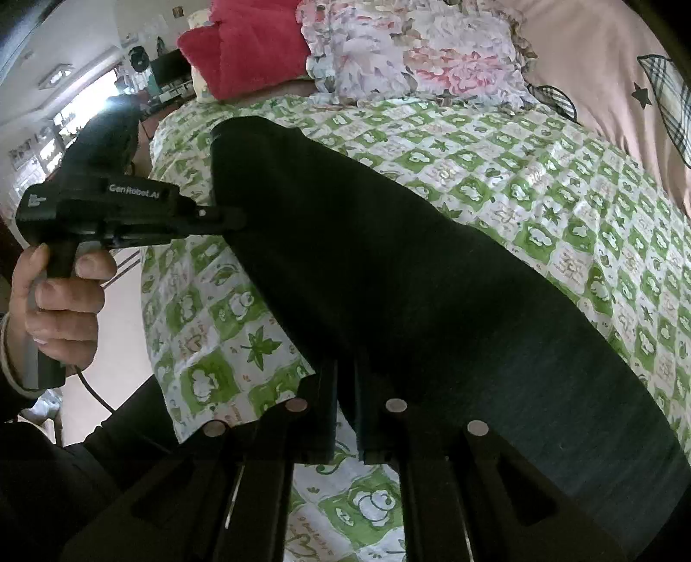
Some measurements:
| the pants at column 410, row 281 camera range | 167mm. |
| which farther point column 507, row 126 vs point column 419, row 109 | Point column 419, row 109. |
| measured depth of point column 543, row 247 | 189mm. |
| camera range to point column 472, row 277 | 158mm. |
